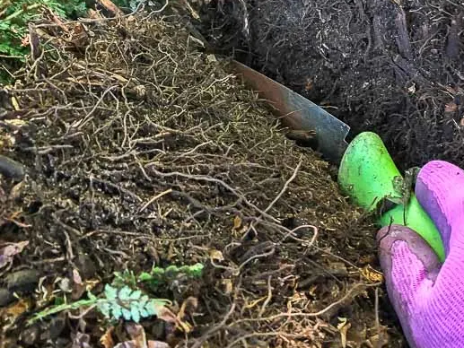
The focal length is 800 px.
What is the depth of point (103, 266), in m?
0.497
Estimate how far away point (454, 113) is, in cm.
64.5
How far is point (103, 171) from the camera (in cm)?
53.1
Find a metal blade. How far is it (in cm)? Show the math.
Location: (299, 113)
Edge pixels: (232, 61), (345, 148)
Size in the image = sqrt((345 - 232)**2 + (148 - 61)**2) = 143 px
Physical size ~ 12.6 cm
Depth = focal length * physical size / size in the image = 800 * 12.6 / 143 = 70.5 cm
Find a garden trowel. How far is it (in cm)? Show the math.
Location: (350, 156)
Edge pixels: (232, 61), (443, 251)
Size in the image = sqrt((443 - 232)**2 + (251 - 61)**2) = 284 px
Physical size ~ 23.4 cm
Depth = focal length * physical size / size in the image = 800 * 23.4 / 284 = 65.9 cm
